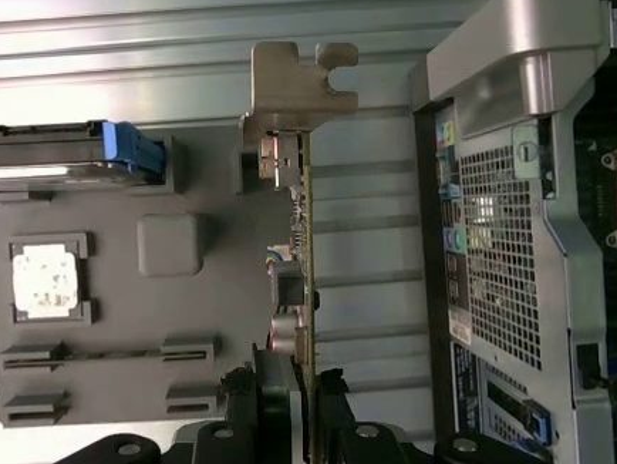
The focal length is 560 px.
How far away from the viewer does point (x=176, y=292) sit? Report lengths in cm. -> 39.4
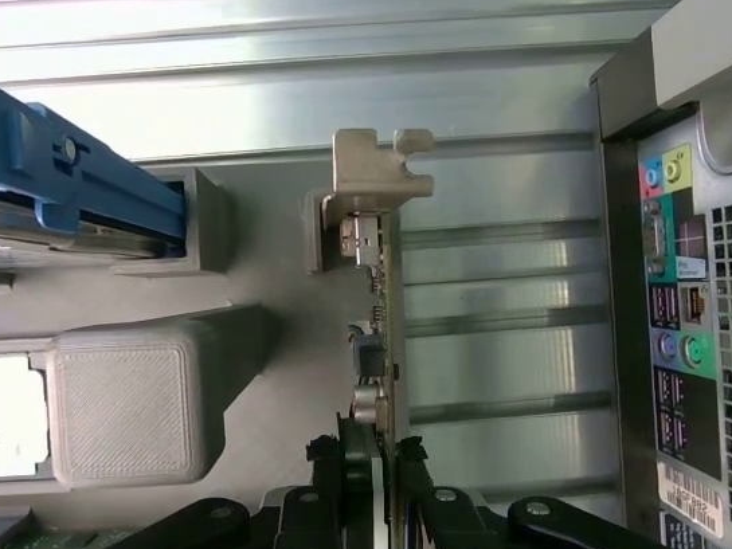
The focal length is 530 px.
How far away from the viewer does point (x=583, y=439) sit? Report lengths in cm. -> 24.2
